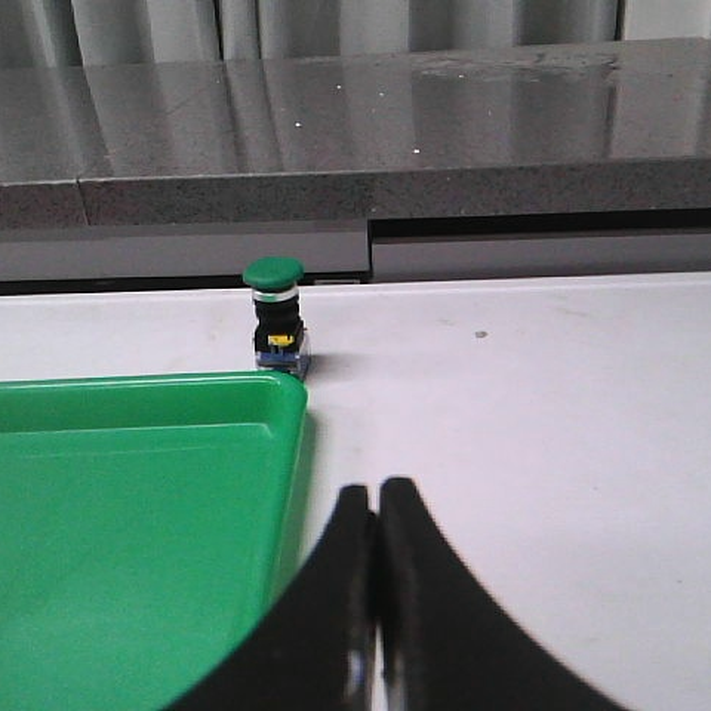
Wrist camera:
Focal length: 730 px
The forward distance from the fingertips along the gripper's axis to the green tray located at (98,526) is 215 mm.
The TCP must translate sideways to align with the green button, by 66 mm left.
Seen from the wrist camera, the green tray is offset from the fingertips by 142 mm left.
Depth-wise, along the approach, the green button lies in front of the fingers by 337 mm.
